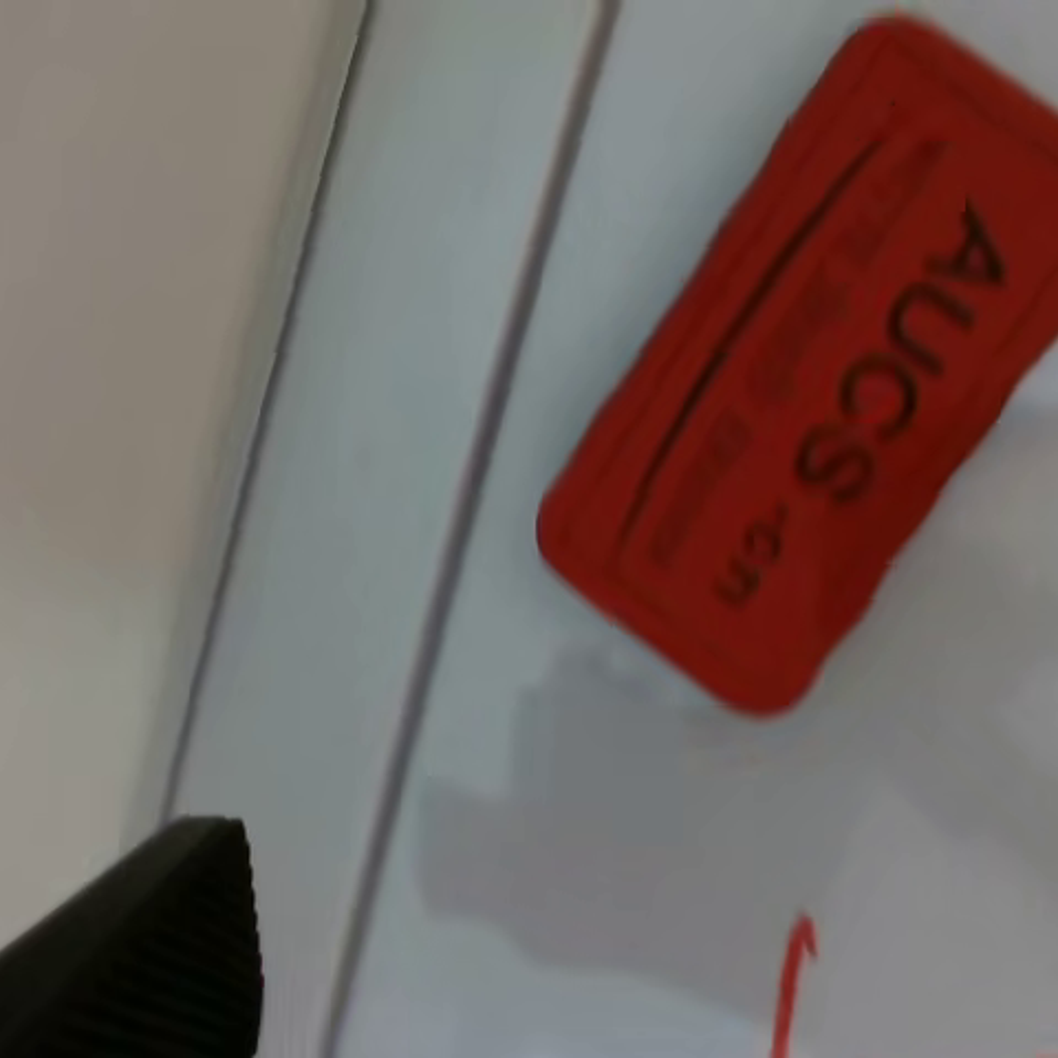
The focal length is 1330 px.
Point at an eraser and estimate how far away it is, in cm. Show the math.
Pixel: (845, 364)
Edge pixels: (635, 635), (1021, 89)
Apparent size = √((1021 − 635)² + (635 − 89)²) = 669 px
True size ≈ 10.6 cm
Depth = focal length × true size / apparent size = 1330 × 10.6 / 669 = 21.1 cm
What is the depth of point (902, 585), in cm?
23.7
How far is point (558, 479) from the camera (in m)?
0.225
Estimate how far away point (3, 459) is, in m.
0.247
